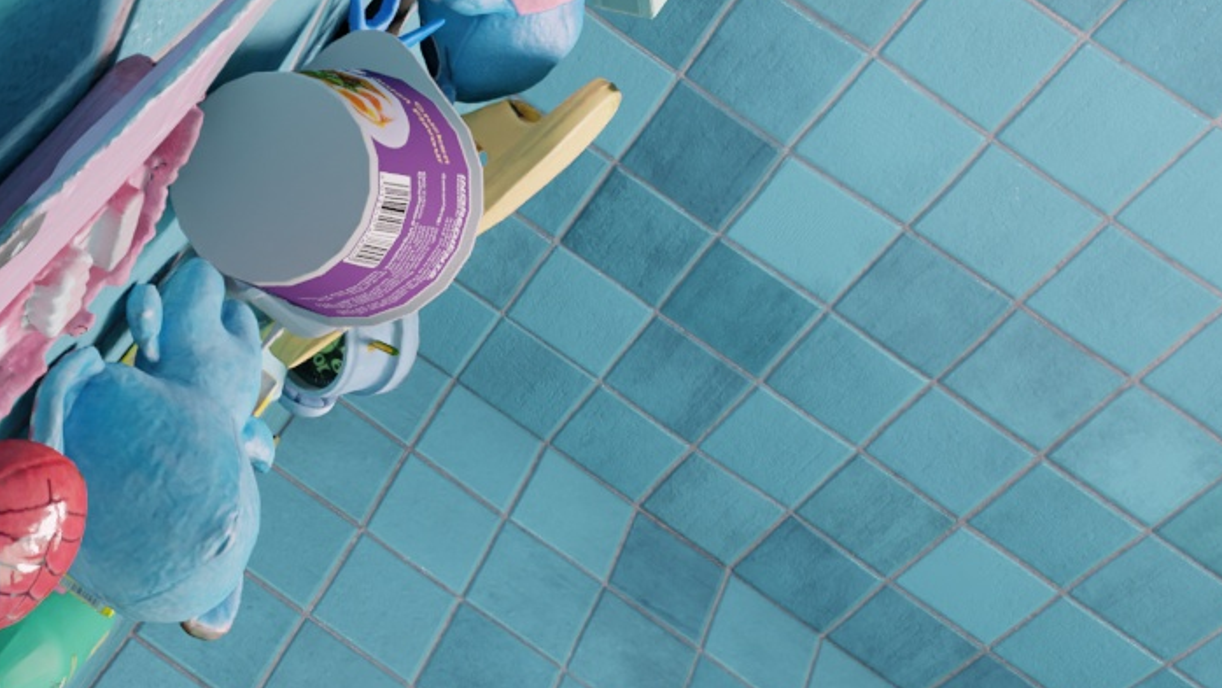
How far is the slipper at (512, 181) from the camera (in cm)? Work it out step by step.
Edge pixels: (274, 353), (594, 79)
Physical size across the view ≈ 25.3 cm
Size in pixels = √((594 - 274)² + (353 - 79)²) = 421 px
Focal length ≈ 1610 px
Depth = focal length × physical size / size in pixels = 1610 × 25.3 / 421 = 96.8 cm
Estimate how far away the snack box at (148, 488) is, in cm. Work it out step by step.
Edge pixels: (135, 366), (135, 622)
Physical size across the view ≈ 13.3 cm
Size in pixels = 622 - 366 = 256 px
Depth = focal length × physical size / size in pixels = 1610 × 13.3 / 256 = 83.6 cm
